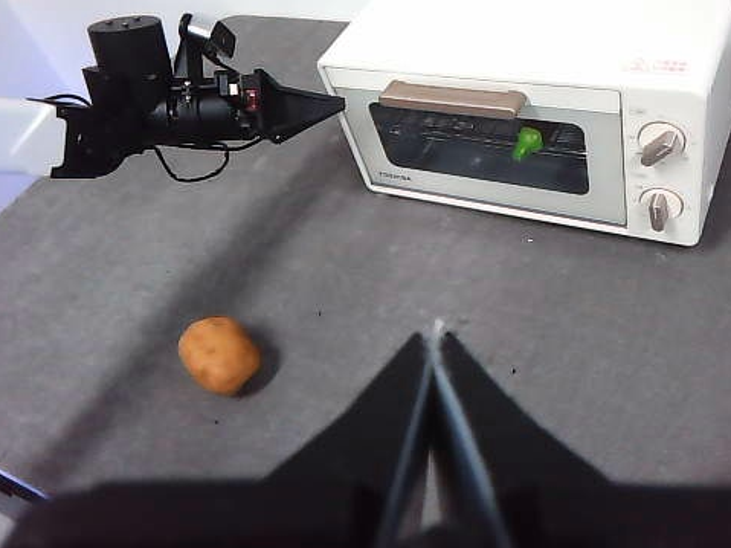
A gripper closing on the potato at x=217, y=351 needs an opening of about 7.7 cm.
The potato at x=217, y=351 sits 63.4 cm from the camera.
